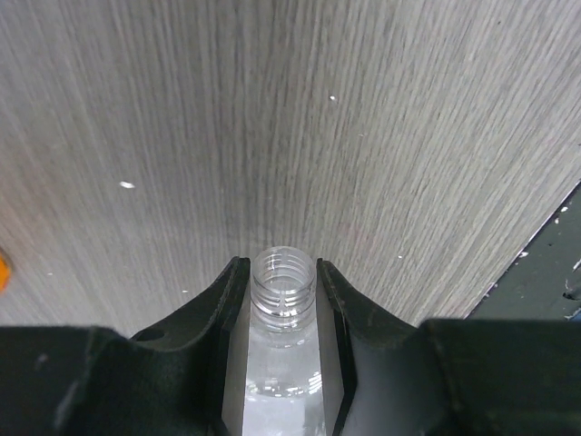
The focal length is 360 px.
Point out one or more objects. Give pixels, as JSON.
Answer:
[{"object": "clear bottle", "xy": [283, 295]}]

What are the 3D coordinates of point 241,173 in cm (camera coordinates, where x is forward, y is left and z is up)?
(15.0, 2.1, 1.9)

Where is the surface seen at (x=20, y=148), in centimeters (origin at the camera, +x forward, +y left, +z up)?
(14.5, 11.2, 2.9)

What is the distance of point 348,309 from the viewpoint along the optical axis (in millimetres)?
89

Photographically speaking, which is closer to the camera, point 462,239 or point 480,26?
point 480,26

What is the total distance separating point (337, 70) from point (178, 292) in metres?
0.157

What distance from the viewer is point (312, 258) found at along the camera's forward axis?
0.185 metres

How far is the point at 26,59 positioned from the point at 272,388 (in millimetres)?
150

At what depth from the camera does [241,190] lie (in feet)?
0.510

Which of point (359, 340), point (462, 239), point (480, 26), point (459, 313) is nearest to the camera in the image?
point (359, 340)

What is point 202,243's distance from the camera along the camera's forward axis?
7.15 inches

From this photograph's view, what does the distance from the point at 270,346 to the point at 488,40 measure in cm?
13.5

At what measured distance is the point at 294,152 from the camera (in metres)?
0.141

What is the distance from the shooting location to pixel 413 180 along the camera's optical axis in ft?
0.485

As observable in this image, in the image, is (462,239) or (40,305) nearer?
(462,239)

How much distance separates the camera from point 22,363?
0.032 metres

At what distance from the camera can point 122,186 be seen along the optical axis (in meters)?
0.157

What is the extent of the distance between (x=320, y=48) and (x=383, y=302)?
0.492ft
